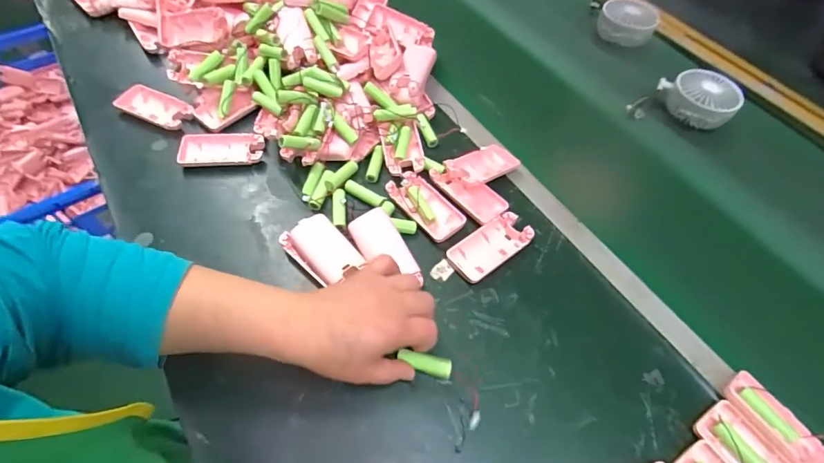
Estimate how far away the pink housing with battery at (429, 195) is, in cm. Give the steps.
Edge pixels: (391, 180), (450, 237)
Real size ≈ 9.2 cm
Size in pixels = sqrt((450 - 391)^2 + (237 - 180)^2) = 82 px
Focal length ≈ 440 px
Distance from the camera = focal length * real size / size in pixels = 440 * 9.2 / 82 = 49.4 cm
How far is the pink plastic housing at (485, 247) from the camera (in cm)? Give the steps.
Edge pixels: (461, 275), (530, 225)
Real size ≈ 9.2 cm
Size in pixels = sqrt((530 - 461)^2 + (275 - 225)^2) = 85 px
Distance from the camera = focal length * real size / size in pixels = 440 * 9.2 / 85 = 47.6 cm
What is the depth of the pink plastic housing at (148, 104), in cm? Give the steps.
Edge pixels: (123, 92), (189, 119)
Real size ≈ 9.2 cm
Size in pixels = sqrt((189 - 123)^2 + (119 - 92)^2) = 71 px
Distance from the camera = focal length * real size / size in pixels = 440 * 9.2 / 71 = 57.0 cm
